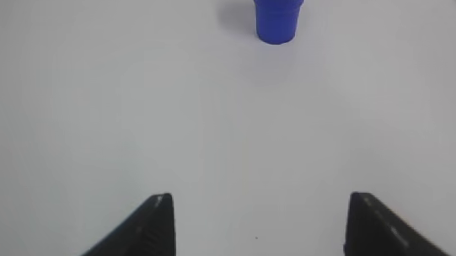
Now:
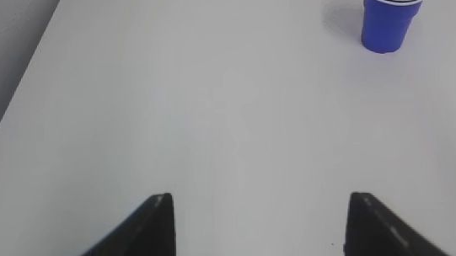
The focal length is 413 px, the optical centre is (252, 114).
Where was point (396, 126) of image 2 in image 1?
[302, 112]
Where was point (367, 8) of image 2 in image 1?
[257, 2]
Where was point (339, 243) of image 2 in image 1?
[265, 236]
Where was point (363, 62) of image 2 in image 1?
[262, 55]
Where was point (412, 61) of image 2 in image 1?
[307, 48]
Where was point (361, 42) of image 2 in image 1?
[257, 35]
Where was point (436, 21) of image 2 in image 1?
[322, 7]
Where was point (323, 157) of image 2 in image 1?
[238, 155]
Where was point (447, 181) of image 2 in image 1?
[354, 155]
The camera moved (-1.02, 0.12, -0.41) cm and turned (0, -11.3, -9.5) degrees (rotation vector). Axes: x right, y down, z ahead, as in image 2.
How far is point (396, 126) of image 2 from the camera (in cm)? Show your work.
Match in image 1: (302, 112)
Lens distortion: small
With the camera's turn undone = (302, 112) rotated by (0, 11.3, 9.5) degrees = (387, 128)
Parallax in x = 387 - 396 = -9 px, too small to triangulate
Estimated depth ≈ 43.9 cm
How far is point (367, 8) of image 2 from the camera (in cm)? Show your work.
Match in image 1: (257, 2)
Lens distortion: small
With the camera's turn undone = (257, 2) rotated by (0, 11.3, 9.5) degrees = (359, 8)
Parallax in x = 359 - 367 = -8 px, too small to triangulate
Estimated depth ≈ 47.7 cm
